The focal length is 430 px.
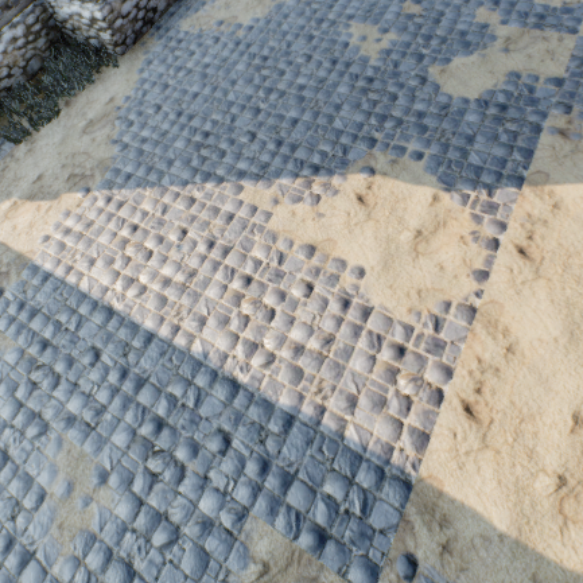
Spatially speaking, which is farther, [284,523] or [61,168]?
[61,168]

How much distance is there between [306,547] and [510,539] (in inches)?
70.6

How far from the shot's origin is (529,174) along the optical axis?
5.80m

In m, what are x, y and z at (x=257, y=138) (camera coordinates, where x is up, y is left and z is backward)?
(2.47, 0.56, -6.60)

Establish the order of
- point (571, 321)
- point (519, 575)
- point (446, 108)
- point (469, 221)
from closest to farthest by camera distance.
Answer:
point (519, 575)
point (571, 321)
point (469, 221)
point (446, 108)

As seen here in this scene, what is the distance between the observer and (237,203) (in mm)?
6114

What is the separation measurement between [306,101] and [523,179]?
3356 mm

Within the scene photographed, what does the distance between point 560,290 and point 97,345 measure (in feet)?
18.1

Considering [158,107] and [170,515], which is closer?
[170,515]

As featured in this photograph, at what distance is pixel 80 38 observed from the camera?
26.3ft

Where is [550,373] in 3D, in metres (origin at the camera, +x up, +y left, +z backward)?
(-0.78, -2.57, -4.82)

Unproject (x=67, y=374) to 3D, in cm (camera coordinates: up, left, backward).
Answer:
(-103, 283, -532)

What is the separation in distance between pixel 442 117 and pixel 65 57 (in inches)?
290

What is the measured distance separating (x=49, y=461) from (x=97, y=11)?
754 centimetres

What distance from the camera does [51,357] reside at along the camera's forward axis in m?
5.43

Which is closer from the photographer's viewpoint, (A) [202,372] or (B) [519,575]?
(B) [519,575]

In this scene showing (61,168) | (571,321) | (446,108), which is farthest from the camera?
(61,168)

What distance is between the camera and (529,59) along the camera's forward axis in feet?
21.7

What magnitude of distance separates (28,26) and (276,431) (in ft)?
28.9

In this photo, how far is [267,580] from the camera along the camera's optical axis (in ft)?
14.2

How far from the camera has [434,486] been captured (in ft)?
14.8

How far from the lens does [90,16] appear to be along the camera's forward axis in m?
7.29

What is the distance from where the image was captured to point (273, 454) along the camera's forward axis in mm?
4744
